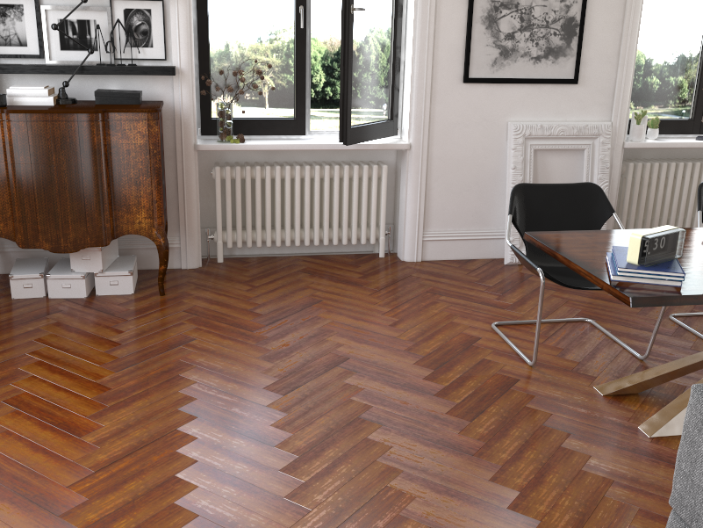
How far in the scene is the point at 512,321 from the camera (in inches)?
187

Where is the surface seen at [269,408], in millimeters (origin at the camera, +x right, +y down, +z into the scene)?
(-384, 675, 3601)

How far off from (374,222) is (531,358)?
2.09 m

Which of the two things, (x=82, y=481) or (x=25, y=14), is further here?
(x=25, y=14)

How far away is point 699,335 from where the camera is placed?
182 inches

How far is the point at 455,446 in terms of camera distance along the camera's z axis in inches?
130

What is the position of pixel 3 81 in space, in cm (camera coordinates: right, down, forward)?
(-229, -120, 511)

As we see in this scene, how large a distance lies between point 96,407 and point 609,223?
4.29 metres

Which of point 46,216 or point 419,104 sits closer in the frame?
point 46,216

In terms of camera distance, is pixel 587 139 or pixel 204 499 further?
pixel 587 139

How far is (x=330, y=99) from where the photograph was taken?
8.88 m

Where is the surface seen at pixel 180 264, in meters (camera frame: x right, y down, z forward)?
(-1.25, 0.00, 5.67)

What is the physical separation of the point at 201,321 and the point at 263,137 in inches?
68.4

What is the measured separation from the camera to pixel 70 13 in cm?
487

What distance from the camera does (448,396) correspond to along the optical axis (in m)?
3.77

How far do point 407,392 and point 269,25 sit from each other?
121 inches

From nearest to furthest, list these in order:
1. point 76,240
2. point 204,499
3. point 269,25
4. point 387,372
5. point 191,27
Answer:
point 204,499, point 387,372, point 76,240, point 191,27, point 269,25

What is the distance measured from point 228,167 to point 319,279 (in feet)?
3.50

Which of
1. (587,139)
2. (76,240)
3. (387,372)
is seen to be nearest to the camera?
(387,372)

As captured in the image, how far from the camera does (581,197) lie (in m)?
4.54

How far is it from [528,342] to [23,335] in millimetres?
2884

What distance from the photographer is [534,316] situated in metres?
4.89

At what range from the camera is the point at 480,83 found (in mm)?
5730
